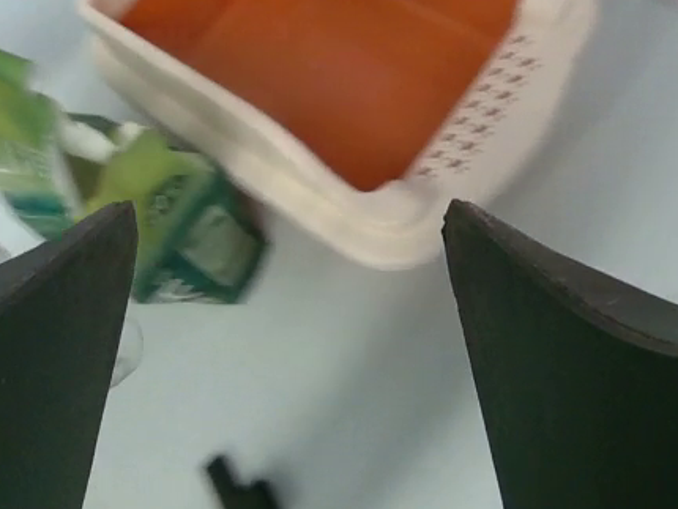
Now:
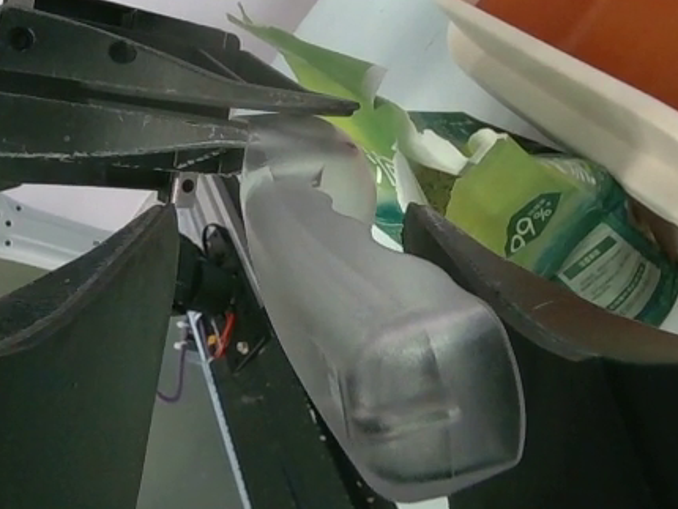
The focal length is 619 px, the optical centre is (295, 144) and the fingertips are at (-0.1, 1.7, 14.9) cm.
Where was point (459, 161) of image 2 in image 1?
[108, 150]
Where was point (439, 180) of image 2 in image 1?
[88, 168]
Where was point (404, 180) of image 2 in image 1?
[56, 168]
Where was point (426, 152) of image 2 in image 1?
[77, 142]
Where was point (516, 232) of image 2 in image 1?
[155, 207]
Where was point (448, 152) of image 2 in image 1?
[99, 141]
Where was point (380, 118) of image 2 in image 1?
[36, 111]
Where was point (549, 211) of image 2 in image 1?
[179, 191]
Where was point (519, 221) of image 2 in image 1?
[157, 198]
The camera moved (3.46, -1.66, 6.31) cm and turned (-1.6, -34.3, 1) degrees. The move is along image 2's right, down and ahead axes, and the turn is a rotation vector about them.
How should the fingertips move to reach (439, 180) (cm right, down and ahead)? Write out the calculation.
Same point in image 1: (88, 168)
Lens distortion: small
Without the rotation = (88, 168) rotated by (1.6, 34.3, -1) degrees = (471, 150)
Disparity in x = 471 - 439 = 32 px
Pixels from centre = 471 - 295 = 176 px
Depth = (focal length * move right - pixels from centre * move ahead) / disparity = (619 * 3.46 - 176 * 6.31) / 32 = (2141.74 - 1110.56) / 32 = 1031.18 / 32 = 32.2 cm
Right of the camera = (x - centre x) * depth / focal length = (439 - 295) * 32.2 / 619 = 7.5 cm
Down from the camera = (y - centre y) * depth / focal length = (180 - 144) * 32.2 / 619 = 1.9 cm
Offset = (right, down, depth) - fingertips = (7.5, 1.9, 32.2) - (-0.1, 1.7, 14.9) = (7.6, 0.2, 17.3) cm
Would closing now pinch that exact spot? no
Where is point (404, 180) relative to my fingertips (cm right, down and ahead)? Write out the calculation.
Same point in image 1: (56, 168)
Lens distortion: small
Without the rotation = (56, 168) rotated by (1.6, 34.3, -1) degrees = (440, 150)
Disparity in x = 440 - 404 = 36 px
Pixels from centre = 440 - 295 = 145 px
Depth = (focal length * move right - pixels from centre * move ahead) / disparity = (619 * 3.46 - 145 * 6.31) / 36 = (2141.74 - 914.95) / 36 = 1226.79 / 36 = 34.1 cm
Right of the camera = (x - centre x) * depth / focal length = (404 - 295) * 34.1 / 619 = 6.0 cm
Down from the camera = (y - centre y) * depth / focal length = (180 - 144) * 34.1 / 619 = 2.0 cm
Offset = (right, down, depth) - fingertips = (6.0, 2.0, 34.1) - (-0.1, 1.7, 14.9) = (6.1, 0.3, 19.2) cm
Would closing now pinch that exact spot? no
